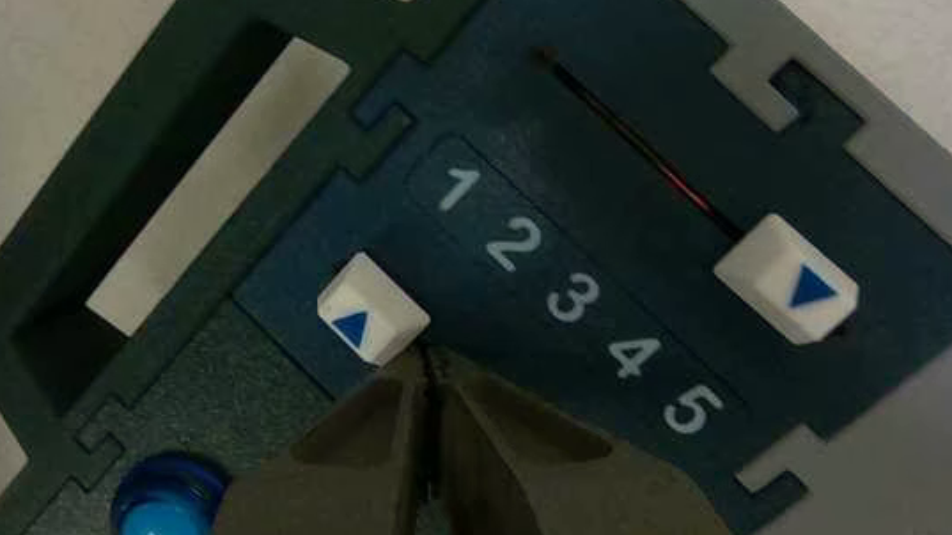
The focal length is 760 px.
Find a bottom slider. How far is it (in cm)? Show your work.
Position in the image: (373, 310)
Edge pixels: (342, 340), (398, 283)
Size in the image = sqrt((398 - 342)**2 + (340 - 283)**2) = 80 px
Actual size ~ 1.5 cm
Distance from the camera = focal length * actual size / size in the image = 760 * 1.5 / 80 = 14.2 cm
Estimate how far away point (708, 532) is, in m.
0.072
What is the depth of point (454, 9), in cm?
13.6
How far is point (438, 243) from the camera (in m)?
0.144
